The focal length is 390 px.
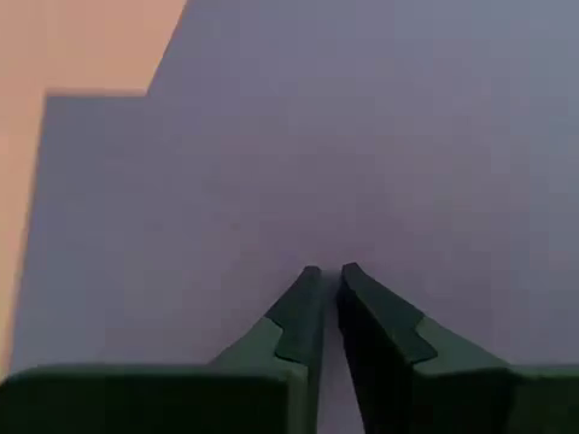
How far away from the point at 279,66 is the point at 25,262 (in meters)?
0.108

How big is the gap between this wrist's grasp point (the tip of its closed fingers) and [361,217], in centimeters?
2.0

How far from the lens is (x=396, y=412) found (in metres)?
0.063

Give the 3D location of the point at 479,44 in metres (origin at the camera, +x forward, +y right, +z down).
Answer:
(0.105, 0.052, -0.047)

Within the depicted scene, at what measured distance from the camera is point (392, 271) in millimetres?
106

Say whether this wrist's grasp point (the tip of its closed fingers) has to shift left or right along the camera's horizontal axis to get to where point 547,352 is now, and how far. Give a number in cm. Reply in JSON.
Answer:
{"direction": "right", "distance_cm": 5.2}

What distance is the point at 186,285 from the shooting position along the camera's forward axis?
12.0cm

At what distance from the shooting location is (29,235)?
13.5cm

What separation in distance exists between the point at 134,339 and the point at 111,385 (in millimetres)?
98

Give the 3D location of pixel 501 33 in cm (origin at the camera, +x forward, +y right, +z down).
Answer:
(10.4, 5.7, -5.0)

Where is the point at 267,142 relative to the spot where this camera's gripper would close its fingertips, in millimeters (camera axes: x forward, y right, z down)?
(8, -19, -41)

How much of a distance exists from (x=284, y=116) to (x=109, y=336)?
89 millimetres

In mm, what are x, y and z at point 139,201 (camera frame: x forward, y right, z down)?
(126, -48, -5)

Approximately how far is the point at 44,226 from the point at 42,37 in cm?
6.8

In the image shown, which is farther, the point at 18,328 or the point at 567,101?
the point at 18,328

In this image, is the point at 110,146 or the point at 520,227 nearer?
the point at 520,227

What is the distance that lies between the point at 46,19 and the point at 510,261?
0.172 m

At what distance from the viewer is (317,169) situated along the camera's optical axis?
11.3cm

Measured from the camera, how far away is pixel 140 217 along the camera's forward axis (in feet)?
0.412

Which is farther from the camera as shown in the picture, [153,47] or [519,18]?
[153,47]

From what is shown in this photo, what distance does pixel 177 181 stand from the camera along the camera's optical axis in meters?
0.123

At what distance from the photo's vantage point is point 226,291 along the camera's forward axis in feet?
0.383

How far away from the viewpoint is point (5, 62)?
0.472 ft

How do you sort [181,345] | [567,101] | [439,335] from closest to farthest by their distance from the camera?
[439,335], [567,101], [181,345]

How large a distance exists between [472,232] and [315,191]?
44mm

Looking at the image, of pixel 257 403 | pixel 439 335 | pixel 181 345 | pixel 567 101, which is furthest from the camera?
pixel 181 345

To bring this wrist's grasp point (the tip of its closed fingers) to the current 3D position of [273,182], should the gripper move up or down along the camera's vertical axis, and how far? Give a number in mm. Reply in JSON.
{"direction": "up", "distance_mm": 29}
